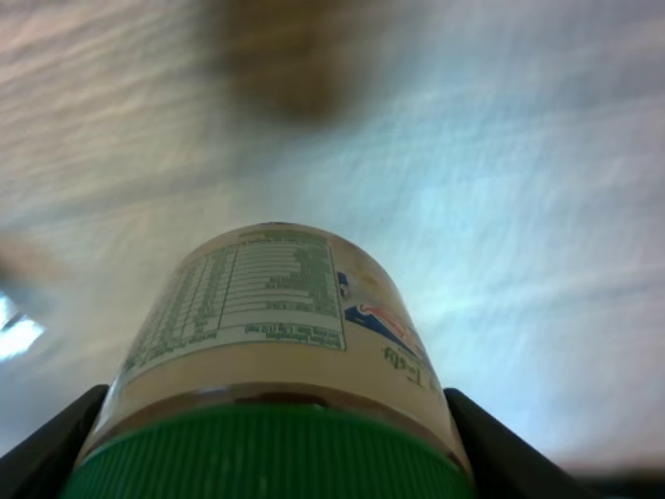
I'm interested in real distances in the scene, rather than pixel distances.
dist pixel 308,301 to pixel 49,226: 6.6 inches.
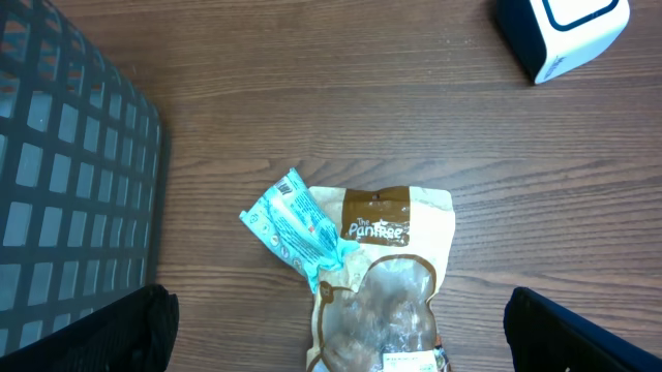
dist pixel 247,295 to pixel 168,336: 10.9 inches.
